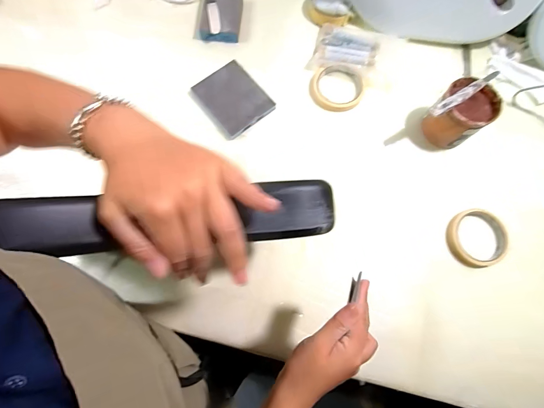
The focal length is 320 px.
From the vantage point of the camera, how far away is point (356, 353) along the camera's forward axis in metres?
0.310

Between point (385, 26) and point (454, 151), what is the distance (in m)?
0.278

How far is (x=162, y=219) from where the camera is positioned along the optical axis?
20.7 cm

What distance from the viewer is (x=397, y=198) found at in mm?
558

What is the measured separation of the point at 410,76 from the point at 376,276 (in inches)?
14.62

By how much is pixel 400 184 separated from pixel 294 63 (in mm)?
292

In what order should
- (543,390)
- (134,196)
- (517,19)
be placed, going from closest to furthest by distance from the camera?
1. (134,196)
2. (543,390)
3. (517,19)

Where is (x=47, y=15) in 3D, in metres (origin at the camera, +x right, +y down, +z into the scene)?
(-0.426, -0.358, 0.606)

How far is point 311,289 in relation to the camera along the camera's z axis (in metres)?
0.483

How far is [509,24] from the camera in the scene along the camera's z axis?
1.825 feet

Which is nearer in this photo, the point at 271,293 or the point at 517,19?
the point at 271,293

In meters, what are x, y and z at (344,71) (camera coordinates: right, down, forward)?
(0.130, -0.237, 0.571)

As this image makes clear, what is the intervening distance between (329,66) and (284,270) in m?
0.367

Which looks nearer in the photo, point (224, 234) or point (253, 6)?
point (224, 234)

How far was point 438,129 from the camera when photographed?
0.519 m

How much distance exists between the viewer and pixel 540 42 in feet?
1.997

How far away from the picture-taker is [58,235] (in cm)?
22.1

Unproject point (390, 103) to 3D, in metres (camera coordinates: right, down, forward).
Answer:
(0.212, -0.179, 0.570)

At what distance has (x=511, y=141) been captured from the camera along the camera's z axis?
1.798ft

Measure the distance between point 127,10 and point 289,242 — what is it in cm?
54.2

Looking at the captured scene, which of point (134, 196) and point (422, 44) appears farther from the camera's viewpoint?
point (422, 44)

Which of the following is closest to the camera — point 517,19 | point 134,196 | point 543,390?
point 134,196

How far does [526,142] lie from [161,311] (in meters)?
0.664
